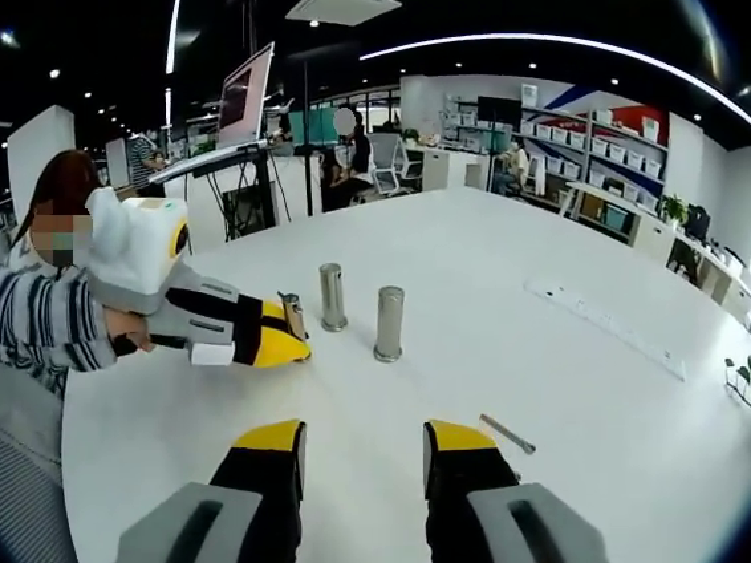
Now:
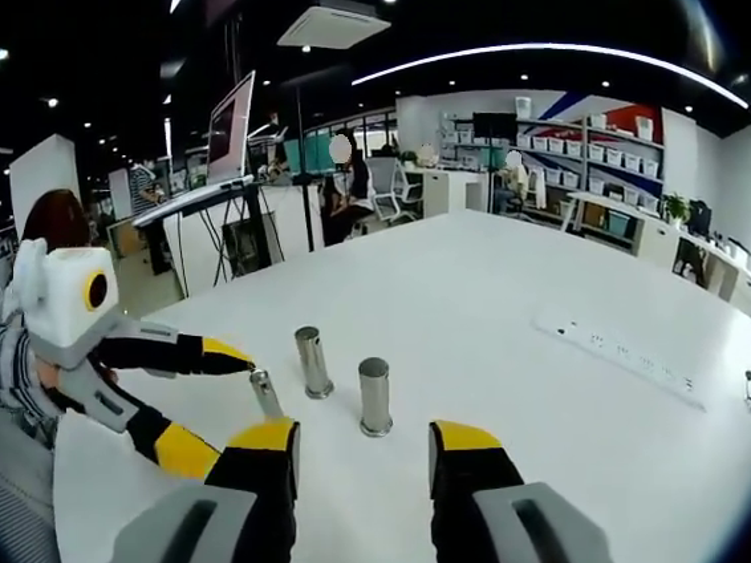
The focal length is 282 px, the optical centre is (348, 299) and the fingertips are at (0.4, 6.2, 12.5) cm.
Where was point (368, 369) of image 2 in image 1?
[386, 294]
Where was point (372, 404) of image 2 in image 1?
[386, 329]
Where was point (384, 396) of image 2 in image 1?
[397, 322]
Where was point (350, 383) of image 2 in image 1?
[363, 317]
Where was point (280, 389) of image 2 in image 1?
[304, 315]
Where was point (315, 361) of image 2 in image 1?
[334, 295]
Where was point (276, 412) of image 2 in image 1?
[300, 335]
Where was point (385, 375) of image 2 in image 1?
[401, 301]
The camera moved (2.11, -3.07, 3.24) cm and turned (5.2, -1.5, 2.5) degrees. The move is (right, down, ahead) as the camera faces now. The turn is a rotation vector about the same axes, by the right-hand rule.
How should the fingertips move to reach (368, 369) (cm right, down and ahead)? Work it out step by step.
Same point in image 1: (386, 294)
Lens distortion: small
Corrected for the turn = (386, 294) rotated by (-5.2, 1.5, -2.5) degrees = (394, 318)
Disparity in y = 318 - 369 = -51 px
Pixels from centre = 318 - 299 = 19 px
Depth = (focal length * move down - pixels from centre * move ahead) / disparity = (282 * (-3.07) - 19 * 3.24) / (-51) = (-865.74 - 61.56) / (-51) = -927.3 / (-51) = 18.2 cm
Right of the camera = (x - centre x) * depth / focal length = (368 - 348) * 18.2 / 282 = 1.3 cm
Down from the camera = (y - centre y) * depth / focal length = (369 - 299) * 18.2 / 282 = 4.5 cm
From the fingertips = (right, down, depth) - fingertips = (1.3, 4.5, 18.2) - (0.4, 6.2, 12.5) = (0.9, -1.7, 5.7) cm
Between the fingers? no
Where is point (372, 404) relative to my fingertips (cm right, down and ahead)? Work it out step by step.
Same point in image 1: (386, 329)
Lens distortion: too large to triangulate
Depth by eye: about 18.4 cm
Right of the camera: about 1.6 cm
Down from the camera: about 7.2 cm
From the fingertips = (right, down, depth) - fingertips = (1.6, 7.2, 18.4) - (0.4, 6.2, 12.5) = (1.2, 1.0, 5.9) cm
Between the fingers? no
